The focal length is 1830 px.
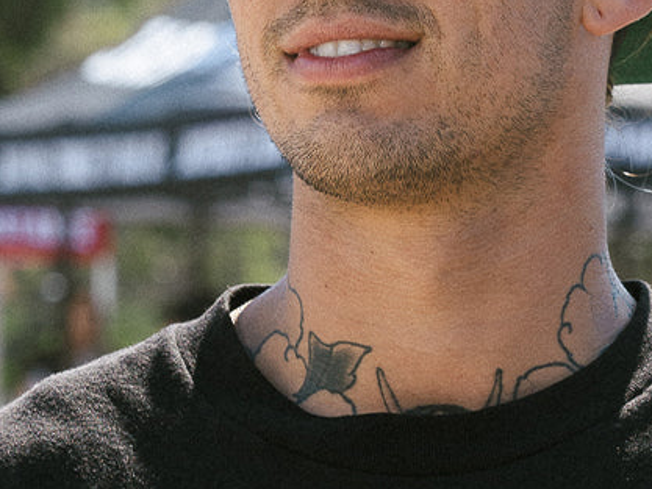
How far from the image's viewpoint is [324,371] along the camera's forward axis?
1787mm

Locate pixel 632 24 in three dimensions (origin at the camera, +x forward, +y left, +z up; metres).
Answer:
(2.04, -0.34, 0.25)

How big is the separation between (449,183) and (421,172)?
0.04 metres

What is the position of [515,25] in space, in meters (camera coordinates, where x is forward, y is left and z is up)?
(1.76, -0.18, 0.21)

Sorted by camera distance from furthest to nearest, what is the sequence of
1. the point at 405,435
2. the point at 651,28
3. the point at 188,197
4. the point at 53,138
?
the point at 188,197
the point at 53,138
the point at 651,28
the point at 405,435

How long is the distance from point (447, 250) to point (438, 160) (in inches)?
4.2

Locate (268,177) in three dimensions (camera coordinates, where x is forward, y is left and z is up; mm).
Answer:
(6191, 195, 227)

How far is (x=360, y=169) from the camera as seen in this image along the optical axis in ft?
5.62

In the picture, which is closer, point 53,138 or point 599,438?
point 599,438

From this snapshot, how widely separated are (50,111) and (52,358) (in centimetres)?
375

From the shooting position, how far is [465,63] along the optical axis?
1.73 metres

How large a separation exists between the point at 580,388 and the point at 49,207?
6013mm

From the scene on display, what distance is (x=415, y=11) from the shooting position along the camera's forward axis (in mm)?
1725

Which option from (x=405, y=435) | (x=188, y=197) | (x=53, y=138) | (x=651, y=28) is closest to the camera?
(x=405, y=435)

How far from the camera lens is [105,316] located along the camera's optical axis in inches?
742

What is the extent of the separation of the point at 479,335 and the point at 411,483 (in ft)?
0.66

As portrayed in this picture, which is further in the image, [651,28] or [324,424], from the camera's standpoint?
[651,28]

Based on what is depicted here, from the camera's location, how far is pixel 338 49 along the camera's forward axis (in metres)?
1.72

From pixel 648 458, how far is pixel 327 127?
17.0 inches

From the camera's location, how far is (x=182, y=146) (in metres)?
6.49

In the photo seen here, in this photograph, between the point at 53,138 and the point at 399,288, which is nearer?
the point at 399,288

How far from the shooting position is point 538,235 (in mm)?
1848

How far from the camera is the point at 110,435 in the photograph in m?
1.73
